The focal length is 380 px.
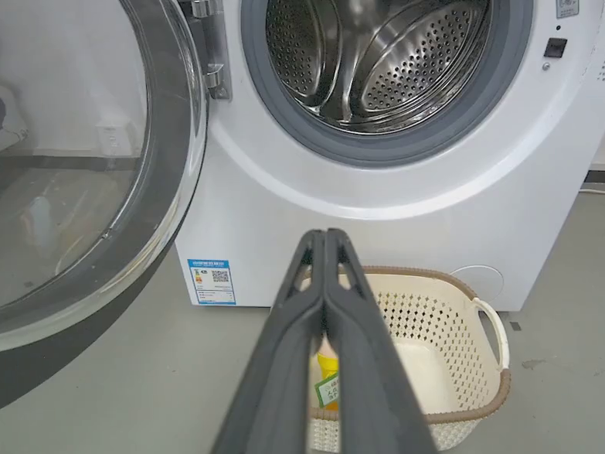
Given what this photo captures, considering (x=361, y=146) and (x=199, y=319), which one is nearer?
(x=361, y=146)

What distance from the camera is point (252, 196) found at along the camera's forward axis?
55.9 cm

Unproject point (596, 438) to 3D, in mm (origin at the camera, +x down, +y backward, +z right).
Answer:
(316, -514, 435)

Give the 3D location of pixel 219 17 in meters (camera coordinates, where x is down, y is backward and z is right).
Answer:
(-0.241, -0.434, -0.095)

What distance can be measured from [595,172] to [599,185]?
0.045 m

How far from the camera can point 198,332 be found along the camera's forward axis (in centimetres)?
70.1

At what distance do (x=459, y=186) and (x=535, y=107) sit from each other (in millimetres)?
143

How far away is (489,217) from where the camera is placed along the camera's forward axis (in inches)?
21.51

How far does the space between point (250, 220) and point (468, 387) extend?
1.329 feet

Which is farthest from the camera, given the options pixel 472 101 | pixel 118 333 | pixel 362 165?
pixel 118 333

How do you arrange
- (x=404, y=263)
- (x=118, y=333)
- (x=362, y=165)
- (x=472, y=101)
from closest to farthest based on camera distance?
(x=472, y=101), (x=362, y=165), (x=404, y=263), (x=118, y=333)

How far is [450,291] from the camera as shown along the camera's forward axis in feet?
1.903

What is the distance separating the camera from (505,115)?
1.548 ft

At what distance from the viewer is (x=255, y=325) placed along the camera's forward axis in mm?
704

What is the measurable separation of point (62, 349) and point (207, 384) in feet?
0.985

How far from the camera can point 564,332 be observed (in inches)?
26.39

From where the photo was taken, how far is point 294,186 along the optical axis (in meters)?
0.563

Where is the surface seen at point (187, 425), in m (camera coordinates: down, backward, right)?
(0.290, -0.569, -0.167)

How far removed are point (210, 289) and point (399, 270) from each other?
1.076ft

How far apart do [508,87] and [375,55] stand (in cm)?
39.8

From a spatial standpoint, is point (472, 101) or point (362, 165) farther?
point (362, 165)

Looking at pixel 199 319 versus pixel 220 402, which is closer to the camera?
pixel 220 402

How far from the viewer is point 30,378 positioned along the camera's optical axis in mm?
343
